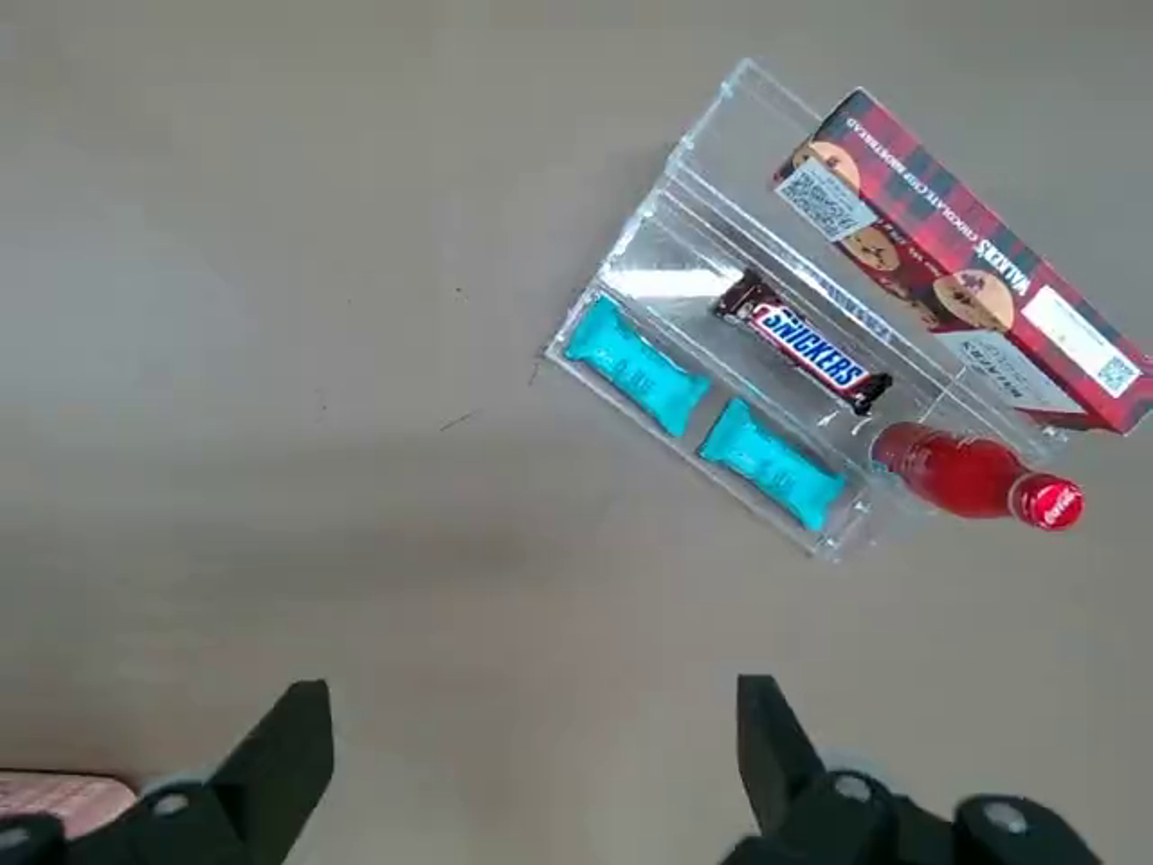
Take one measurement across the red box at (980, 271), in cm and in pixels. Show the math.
Real size ~ 7.5 cm
Opposite edges: (930, 326), (1015, 234)
Size in pixels = sqrt((1015 - 930)**2 + (326 - 234)**2) = 125 px
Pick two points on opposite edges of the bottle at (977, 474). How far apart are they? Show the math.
Real size ~ 4.8 cm
Opposite edges: (968, 518), (986, 440)
Size in pixels = sqrt((986 - 968)**2 + (518 - 440)**2) = 80 px
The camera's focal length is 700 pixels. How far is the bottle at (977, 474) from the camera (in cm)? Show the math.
Distance from the camera = focal length * real size / size in pixels = 700 * 4.8 / 80 = 42.0 cm
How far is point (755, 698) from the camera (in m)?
0.126
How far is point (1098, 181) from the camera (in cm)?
58.8
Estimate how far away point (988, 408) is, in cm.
46.1
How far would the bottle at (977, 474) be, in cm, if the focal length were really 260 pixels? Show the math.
Distance from the camera = focal length * real size / size in pixels = 260 * 4.8 / 80 = 15.6 cm
